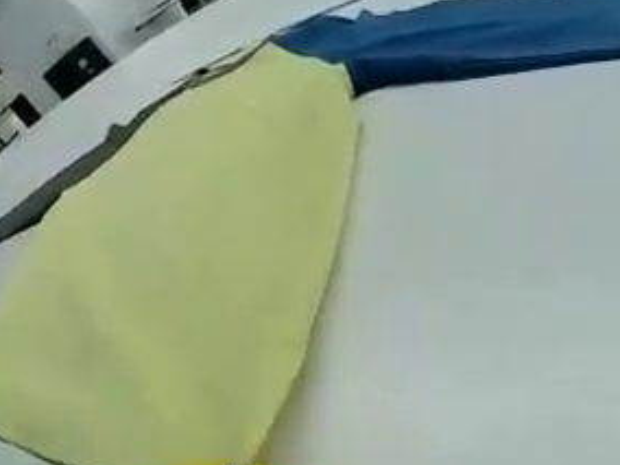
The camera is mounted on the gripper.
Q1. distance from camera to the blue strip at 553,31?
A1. approx. 23.2 cm

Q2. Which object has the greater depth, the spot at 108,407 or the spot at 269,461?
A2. the spot at 108,407

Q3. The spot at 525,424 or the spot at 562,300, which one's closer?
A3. the spot at 525,424

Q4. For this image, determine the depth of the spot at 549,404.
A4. approx. 11.1 cm

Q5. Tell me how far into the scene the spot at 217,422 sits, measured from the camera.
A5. approx. 14.2 cm

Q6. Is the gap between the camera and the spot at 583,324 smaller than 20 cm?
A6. yep

